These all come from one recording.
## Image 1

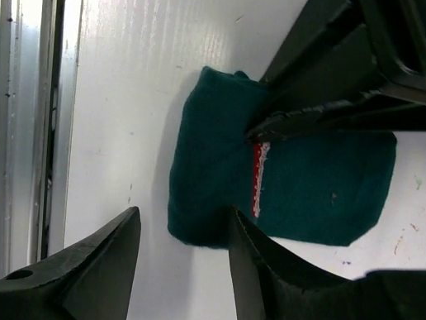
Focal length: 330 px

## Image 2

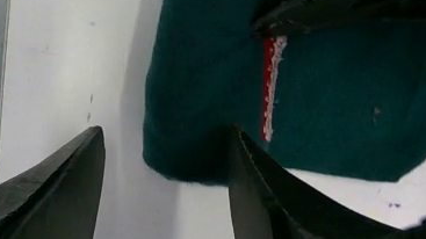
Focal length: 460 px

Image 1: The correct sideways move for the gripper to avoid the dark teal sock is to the left.
